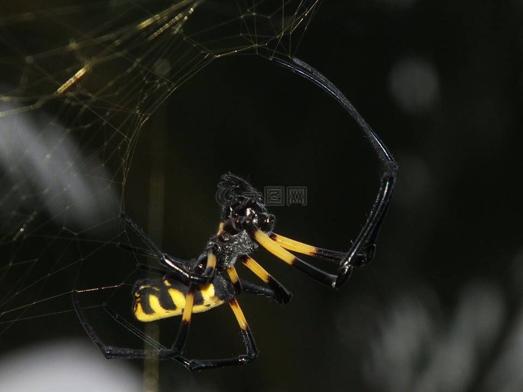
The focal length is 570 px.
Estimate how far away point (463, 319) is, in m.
0.153
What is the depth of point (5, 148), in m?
0.106
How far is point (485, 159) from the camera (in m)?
0.145
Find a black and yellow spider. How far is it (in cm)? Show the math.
Pixel: (233, 249)
Edge pixels: (105, 356), (386, 149)
Span in pixels = √((386 - 105)² + (356 - 149)²) = 349 px
Real span ≈ 6.3 cm
Distance from the camera = focal length · real span / span in pixels = 570 · 6.3 / 349 = 10.3 cm
